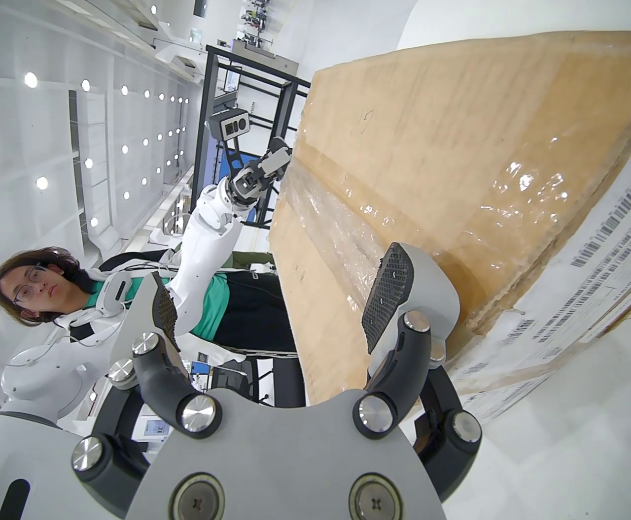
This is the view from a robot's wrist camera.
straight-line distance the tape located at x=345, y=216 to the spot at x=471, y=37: 283 mm
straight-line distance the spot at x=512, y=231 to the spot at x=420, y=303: 46 mm
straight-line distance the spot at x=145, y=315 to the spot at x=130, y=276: 866 mm
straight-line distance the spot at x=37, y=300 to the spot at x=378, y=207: 1048 mm
